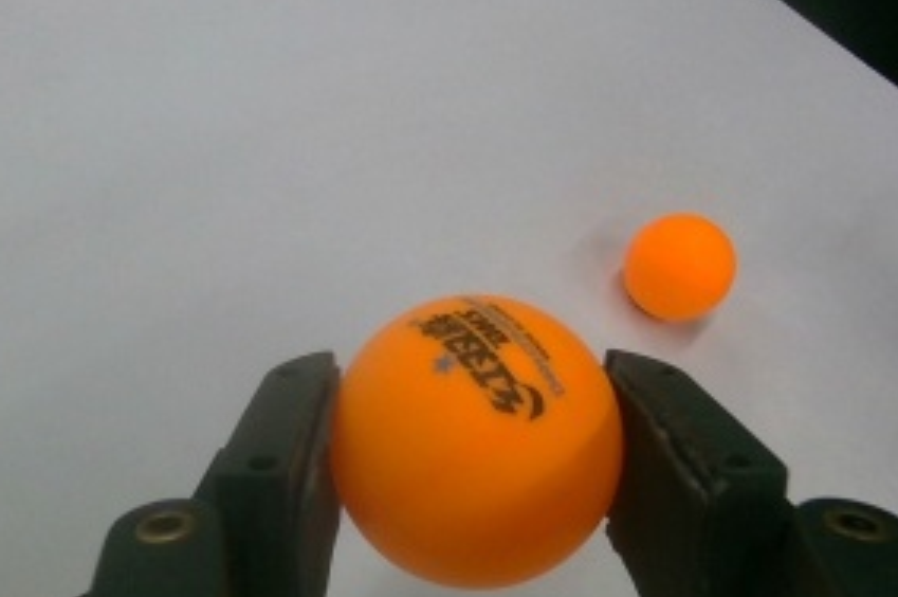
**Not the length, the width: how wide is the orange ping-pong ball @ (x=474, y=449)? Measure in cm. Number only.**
3.3

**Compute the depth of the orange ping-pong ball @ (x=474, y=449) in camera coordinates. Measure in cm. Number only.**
6.9

